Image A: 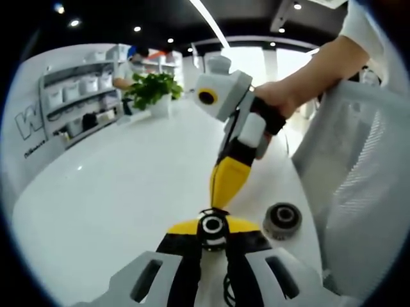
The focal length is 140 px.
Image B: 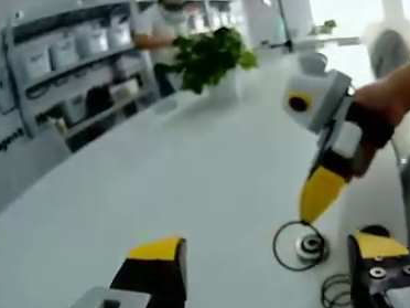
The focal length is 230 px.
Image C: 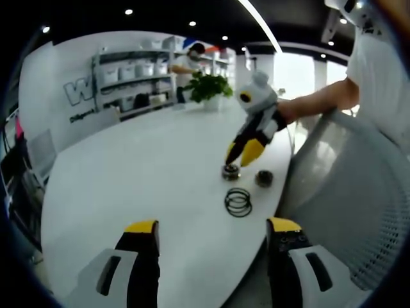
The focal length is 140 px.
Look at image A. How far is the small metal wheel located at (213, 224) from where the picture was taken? Roughly 4.4 inches.
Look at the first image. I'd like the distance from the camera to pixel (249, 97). Roughly 5.8 inches.
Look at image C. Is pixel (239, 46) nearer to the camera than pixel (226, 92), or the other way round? Pixel (226, 92).
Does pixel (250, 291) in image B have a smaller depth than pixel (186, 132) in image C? Yep.
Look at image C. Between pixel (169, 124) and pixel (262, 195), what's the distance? Roughly 24.7 inches.
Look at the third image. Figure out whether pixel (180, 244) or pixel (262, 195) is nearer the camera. Pixel (180, 244).
